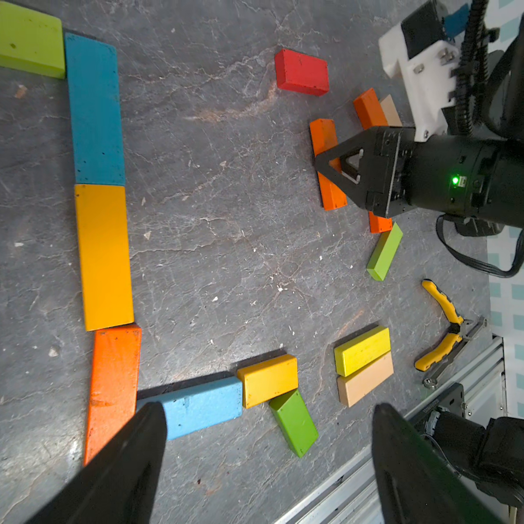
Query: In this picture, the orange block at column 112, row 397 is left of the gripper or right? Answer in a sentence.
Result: To grasp the orange block at column 112, row 397, the jaws have to slide left.
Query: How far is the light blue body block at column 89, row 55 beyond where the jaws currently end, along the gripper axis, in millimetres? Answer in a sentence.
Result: Depth-wise, along the approach, the light blue body block at column 89, row 55 lies in front of the fingers by 165 mm.
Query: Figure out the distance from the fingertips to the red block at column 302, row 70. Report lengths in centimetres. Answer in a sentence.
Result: The distance separating the red block at column 302, row 70 from the fingertips is 30.5 cm.
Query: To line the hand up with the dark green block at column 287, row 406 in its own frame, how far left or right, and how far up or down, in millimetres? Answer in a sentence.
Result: The alignment correction needed for the dark green block at column 287, row 406 in the end effector's frame is 21 mm right and 162 mm down.
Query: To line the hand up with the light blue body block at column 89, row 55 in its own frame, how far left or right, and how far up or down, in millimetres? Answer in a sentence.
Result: Aligning the claw with the light blue body block at column 89, row 55 in the gripper's frame takes 116 mm left and 110 mm up.
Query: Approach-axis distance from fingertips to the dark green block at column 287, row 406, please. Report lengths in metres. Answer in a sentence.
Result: For the fingertips to be even with the dark green block at column 287, row 406, the arm must advance 0.127 m.
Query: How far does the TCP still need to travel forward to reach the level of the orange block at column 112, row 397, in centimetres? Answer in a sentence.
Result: In the gripper's forward direction, the gap from the tips to the orange block at column 112, row 397 measures 7.4 cm.
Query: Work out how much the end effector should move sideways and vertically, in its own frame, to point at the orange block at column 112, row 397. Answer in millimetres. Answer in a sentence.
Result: To line the gripper up with the orange block at column 112, row 397 in its own frame, it should move 104 mm left and 83 mm down.
